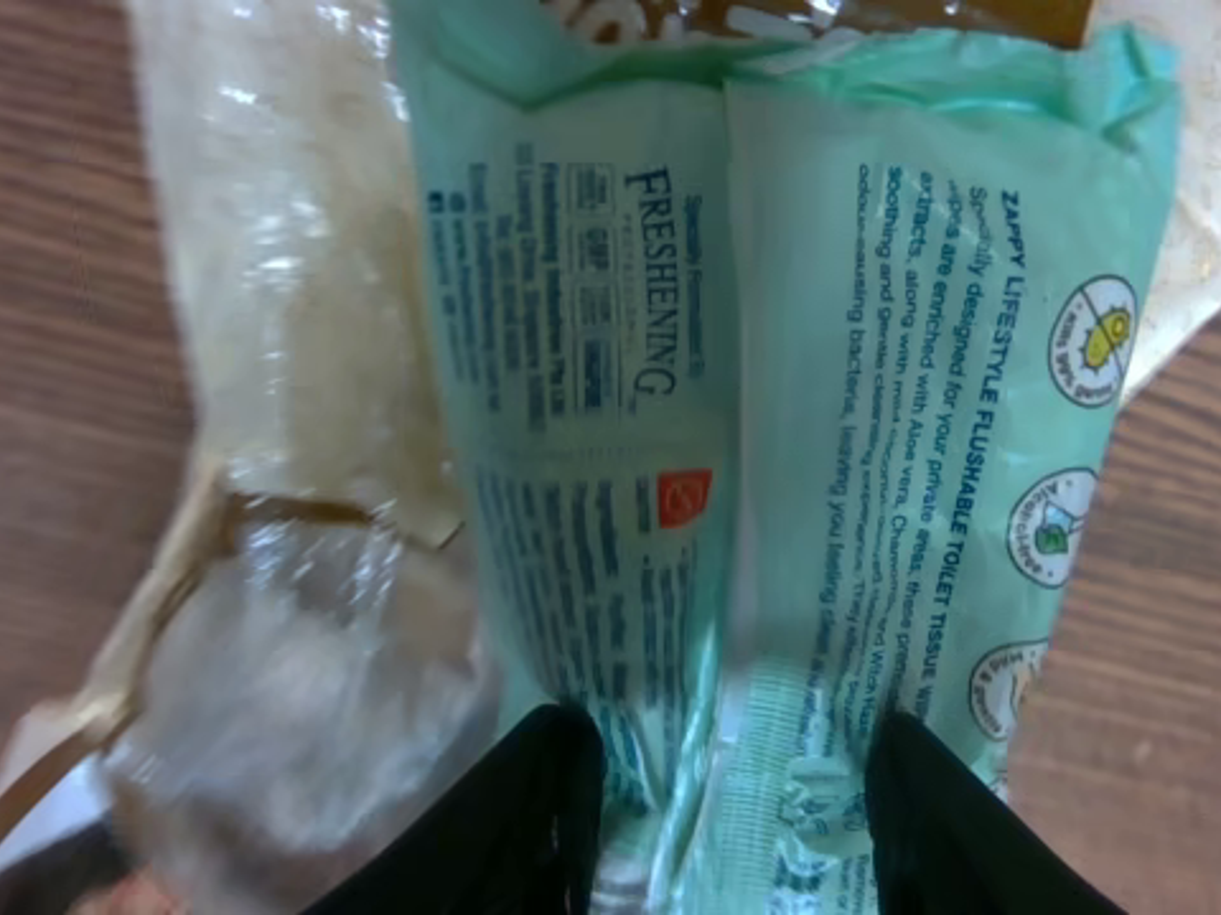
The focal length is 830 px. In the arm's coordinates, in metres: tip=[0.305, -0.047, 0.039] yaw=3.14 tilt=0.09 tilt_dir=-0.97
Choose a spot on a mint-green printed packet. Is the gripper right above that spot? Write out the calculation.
Mint-green printed packet: at (952, 189)
Going straight down, the gripper lands at: (734, 554)
Error right in the picture ≈ 0.023 m
Error up in the picture ≈ 0.061 m
Picture right, in the arm's axes = (cos(yaw), sin(yaw)) = (cos(3.14), sin(3.14)) = (-1.000, 0.002)
Picture up, in the arm's axes = (-sin(yaw), cos(yaw)) = (-0.002, -1.000)
Move = error right · picture right + error up · picture up = 0.023 · (-1.000, 0.002) + 0.061 · (-0.002, -1.000) = (-0.023, -0.061) m
New position = tip + move = (0.305, -0.047) + (-0.023, -0.061) = (0.282, -0.108) m
Length of the move = √((-0.023)² + (-0.061)²) = 0.065 m
Lined up (within 0.02 m)? 0.065 ≥ 0.02, so no
